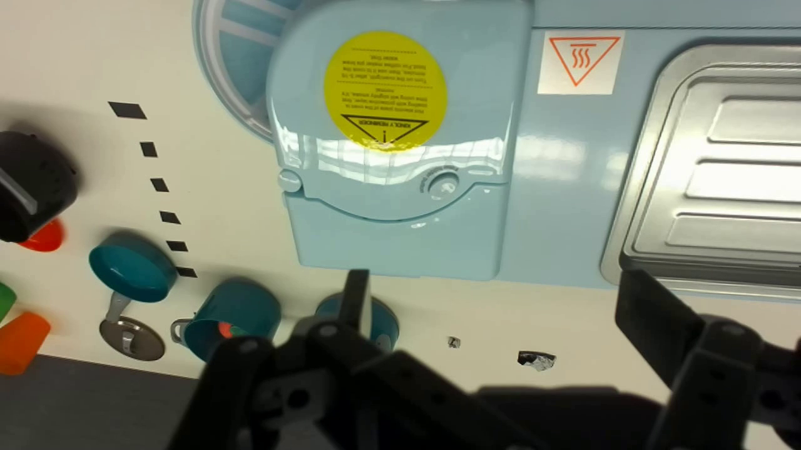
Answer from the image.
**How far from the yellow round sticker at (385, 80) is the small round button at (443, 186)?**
2.7 in

